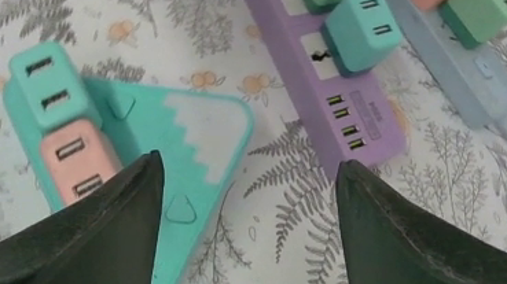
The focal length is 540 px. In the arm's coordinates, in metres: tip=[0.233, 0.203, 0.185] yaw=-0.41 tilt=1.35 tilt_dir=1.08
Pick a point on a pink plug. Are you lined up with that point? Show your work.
Pink plug: pixel (81, 158)
Going straight down, the gripper lands at: (150, 270)
Offset right in the image ≈ -0.044 m
Offset up in the image ≈ 0.032 m
Image right, in the arm's axes = (cos(yaw), sin(yaw)) = (cos(-0.41), sin(-0.41)) = (0.917, -0.399)
Image up, in the arm's axes = (-sin(yaw), cos(yaw)) = (0.399, 0.917)
Move = offset right × image right + offset up × image up = -0.044 × (0.917, -0.399) + 0.032 × (0.399, 0.917) = (-0.028, 0.047) m
Target = tip + move = (0.233, 0.203) + (-0.028, 0.047) = (0.205, 0.250) m
Distance to move = √((-0.028)² + 0.047²) = 0.055 m
Lined up (within 0.02 m)? 0.055 ≥ 0.02, so no
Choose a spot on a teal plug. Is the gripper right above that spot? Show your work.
Teal plug: pixel (44, 83)
Going straight down, the gripper lands at: (150, 270)
Offset right in the image ≈ -0.065 m
Offset up in the image ≈ 0.065 m
Image right, in the arm's axes = (cos(yaw), sin(yaw)) = (cos(-0.41), sin(-0.41)) = (0.917, -0.399)
Image up, in the arm's axes = (-sin(yaw), cos(yaw)) = (0.399, 0.917)
Move = offset right × image right + offset up × image up = -0.065 × (0.917, -0.399) + 0.065 × (0.399, 0.917) = (-0.034, 0.086) m
Target = tip + move = (0.233, 0.203) + (-0.034, 0.086) = (0.199, 0.289) m
Distance to move = √((-0.034)² + 0.086²) = 0.092 m
Lined up (within 0.02 m)? 0.092 ≥ 0.02, so no
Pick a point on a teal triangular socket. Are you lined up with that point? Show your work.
Teal triangular socket: pixel (198, 124)
Going straight down, the gripper lands at: (150, 270)
Offset right in the image ≈ 0.013 m
Offset up in the image ≈ 0.071 m
Image right, in the arm's axes = (cos(yaw), sin(yaw)) = (cos(-0.41), sin(-0.41)) = (0.917, -0.399)
Image up, in the arm's axes = (-sin(yaw), cos(yaw)) = (0.399, 0.917)
Move = offset right × image right + offset up × image up = 0.013 × (0.917, -0.399) + 0.071 × (0.399, 0.917) = (0.040, 0.060) m
Target = tip + move = (0.233, 0.203) + (0.040, 0.060) = (0.273, 0.263) m
Distance to move = √(0.040² + 0.060²) = 0.072 m
Lined up (within 0.02 m)? 0.072 ≥ 0.02, so no
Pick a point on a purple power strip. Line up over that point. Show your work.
Purple power strip: pixel (322, 96)
Going straight down, the gripper lands at: (150, 270)
Offset right in the image ≈ 0.094 m
Offset up in the image ≈ 0.107 m
Image right, in the arm's axes = (cos(yaw), sin(yaw)) = (cos(-0.41), sin(-0.41)) = (0.917, -0.399)
Image up, in the arm's axes = (-sin(yaw), cos(yaw)) = (0.399, 0.917)
Move = offset right × image right + offset up × image up = 0.094 × (0.917, -0.399) + 0.107 × (0.399, 0.917) = (0.129, 0.061) m
Target = tip + move = (0.233, 0.203) + (0.129, 0.061) = (0.362, 0.264) m
Distance to move = √(0.129² + 0.061²) = 0.143 m
Lined up before the move (within 0.02 m)? 0.143 ≥ 0.02, so no
